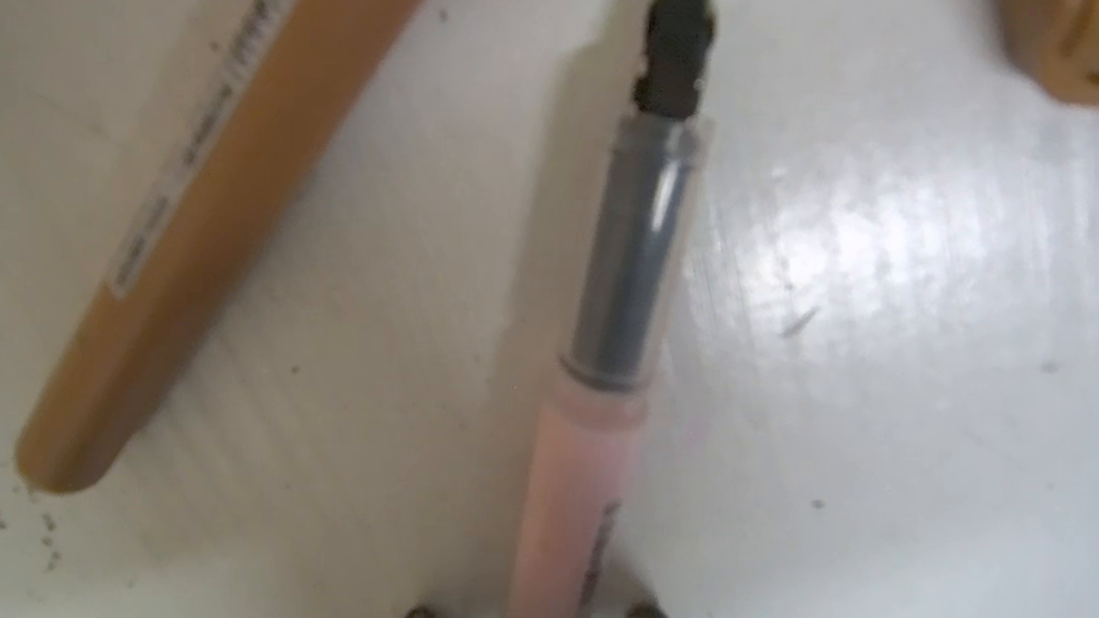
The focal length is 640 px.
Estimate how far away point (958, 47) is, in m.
0.060
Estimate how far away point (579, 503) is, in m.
0.075
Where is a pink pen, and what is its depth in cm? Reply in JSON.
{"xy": [592, 413], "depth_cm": 7.1}
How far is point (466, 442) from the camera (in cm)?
8.1
